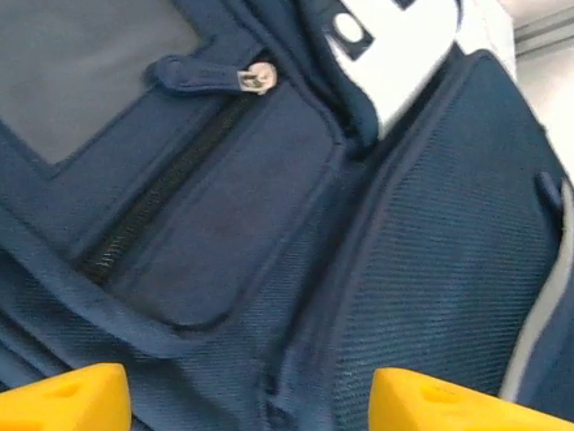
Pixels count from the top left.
jaw alignment to the zipper slider = 2.2 cm to the left; 3.8 cm up
tool tip to the bag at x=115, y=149 = 8.1 cm
the zipper slider forward offset from the fingertips along the tool axis = 9.5 cm
